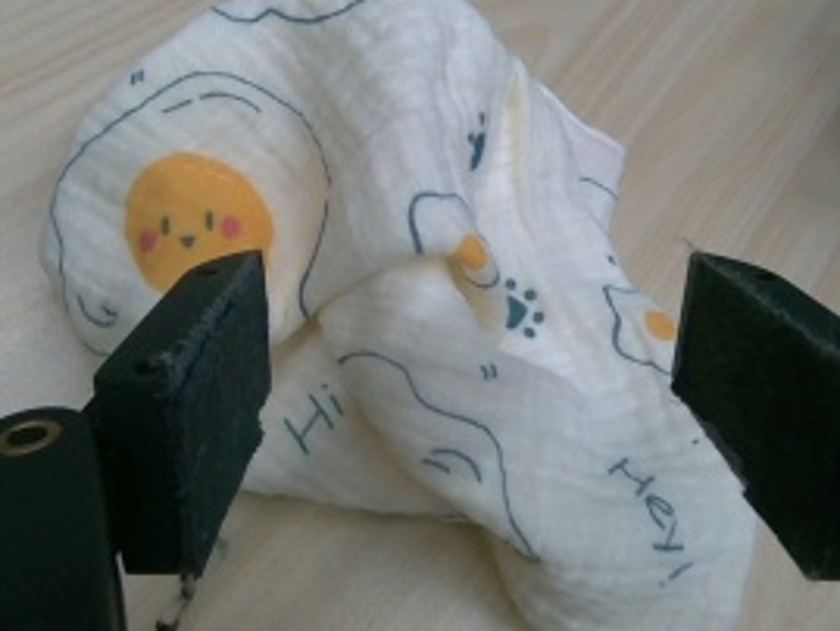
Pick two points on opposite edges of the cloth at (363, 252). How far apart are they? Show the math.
Real size ≈ 18.1 cm
Endpoints: (148, 57), (741, 593)
Size in pixels = √((741 − 148)² + (593 − 57)²) = 799 px
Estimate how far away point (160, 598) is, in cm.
14.1
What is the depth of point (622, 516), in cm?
13.9
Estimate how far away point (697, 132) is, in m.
0.252
